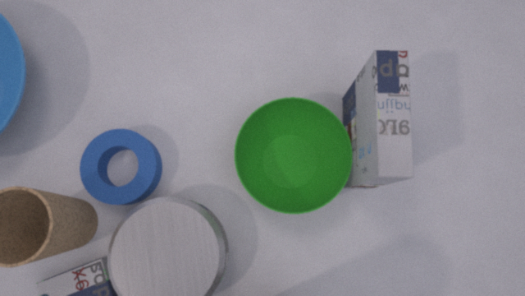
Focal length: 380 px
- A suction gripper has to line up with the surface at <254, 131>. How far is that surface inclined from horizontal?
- 60 deg
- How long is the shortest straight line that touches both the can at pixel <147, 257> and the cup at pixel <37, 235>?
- 23 millimeters
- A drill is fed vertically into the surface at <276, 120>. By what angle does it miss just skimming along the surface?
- 36 deg
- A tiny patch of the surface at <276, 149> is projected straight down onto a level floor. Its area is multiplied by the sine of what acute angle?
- 90 deg
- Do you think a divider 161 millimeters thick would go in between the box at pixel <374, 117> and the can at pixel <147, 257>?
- no
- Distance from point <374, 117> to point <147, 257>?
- 181 millimeters
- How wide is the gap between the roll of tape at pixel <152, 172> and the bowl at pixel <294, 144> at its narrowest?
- 65 millimeters
